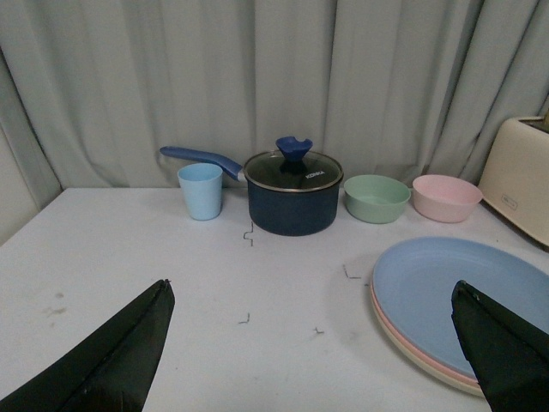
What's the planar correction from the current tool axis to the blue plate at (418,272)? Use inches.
7.5 in right, then 9.5 in down.
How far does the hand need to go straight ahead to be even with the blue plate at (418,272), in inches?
11.4 in.
